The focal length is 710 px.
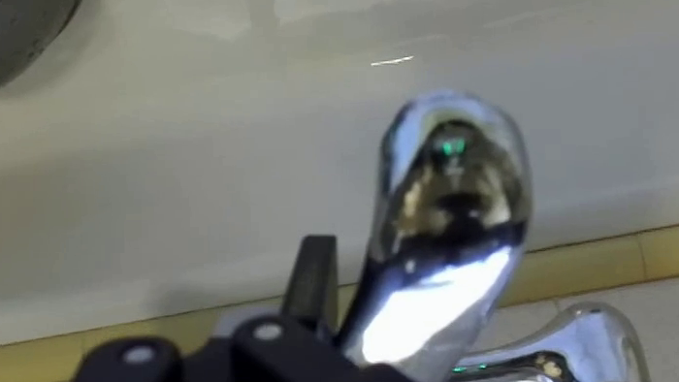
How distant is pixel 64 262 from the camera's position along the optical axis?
46.7 cm

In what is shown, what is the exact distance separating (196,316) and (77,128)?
0.19 metres

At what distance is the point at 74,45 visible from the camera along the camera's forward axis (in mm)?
507

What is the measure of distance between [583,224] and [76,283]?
0.31 metres

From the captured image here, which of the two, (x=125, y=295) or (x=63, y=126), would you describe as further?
(x=63, y=126)

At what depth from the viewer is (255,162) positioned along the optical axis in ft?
1.64

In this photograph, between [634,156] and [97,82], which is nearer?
[634,156]

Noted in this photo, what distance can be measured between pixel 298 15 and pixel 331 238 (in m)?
0.36

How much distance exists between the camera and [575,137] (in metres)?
0.44

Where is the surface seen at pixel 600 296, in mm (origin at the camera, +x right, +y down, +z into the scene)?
(149, 60, 396)

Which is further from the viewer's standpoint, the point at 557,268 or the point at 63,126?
the point at 63,126

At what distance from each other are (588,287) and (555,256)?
2.5 centimetres

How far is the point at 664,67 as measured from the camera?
1.501 feet

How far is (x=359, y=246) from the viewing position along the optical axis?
41.9 cm

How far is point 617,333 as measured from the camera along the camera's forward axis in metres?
0.24

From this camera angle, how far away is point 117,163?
530 mm

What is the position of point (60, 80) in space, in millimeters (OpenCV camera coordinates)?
(-197, -78, 523)
